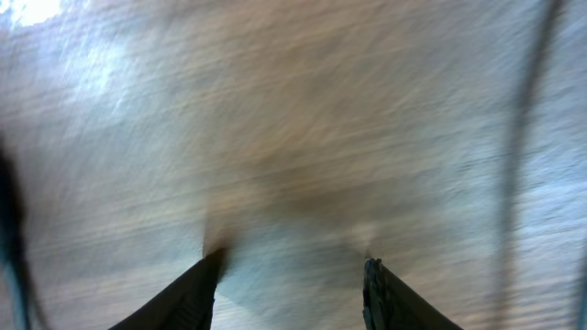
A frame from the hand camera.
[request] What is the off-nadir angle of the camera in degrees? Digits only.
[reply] 22
